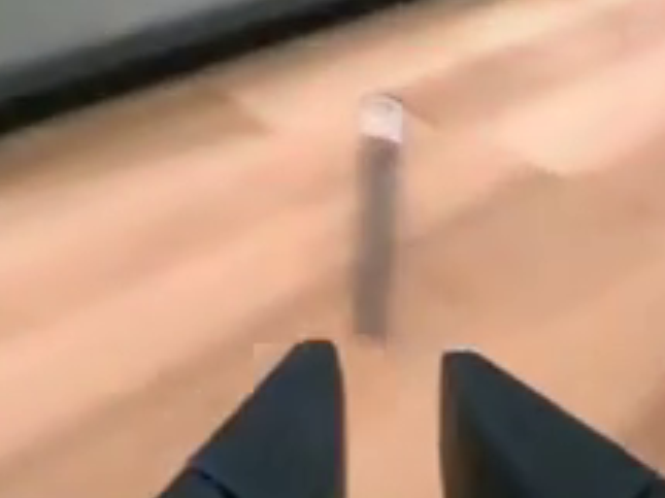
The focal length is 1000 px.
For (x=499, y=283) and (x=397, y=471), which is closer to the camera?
(x=397, y=471)

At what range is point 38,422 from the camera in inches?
10.41

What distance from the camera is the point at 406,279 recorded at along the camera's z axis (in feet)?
1.07

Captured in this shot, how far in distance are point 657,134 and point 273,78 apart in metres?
0.16

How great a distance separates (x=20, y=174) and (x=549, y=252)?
18.5cm

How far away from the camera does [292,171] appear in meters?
0.37

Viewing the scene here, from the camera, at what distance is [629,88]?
1.442 ft

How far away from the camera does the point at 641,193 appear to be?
378 mm

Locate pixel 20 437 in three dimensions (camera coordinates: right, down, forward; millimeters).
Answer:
(-81, 49, 260)

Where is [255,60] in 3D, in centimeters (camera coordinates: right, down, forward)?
(-3.3, -8.1, 42.7)

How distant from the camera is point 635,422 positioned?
11.27 inches

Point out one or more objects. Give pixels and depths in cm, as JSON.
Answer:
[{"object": "brush", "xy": [375, 239], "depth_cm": 33.9}]

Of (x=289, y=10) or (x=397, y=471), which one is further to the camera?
(x=289, y=10)

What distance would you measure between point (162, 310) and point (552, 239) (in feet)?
0.45

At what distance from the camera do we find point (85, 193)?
1.125 feet

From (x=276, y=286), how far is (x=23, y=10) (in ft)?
6.52

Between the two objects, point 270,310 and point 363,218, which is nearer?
point 270,310

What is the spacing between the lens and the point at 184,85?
1.329ft
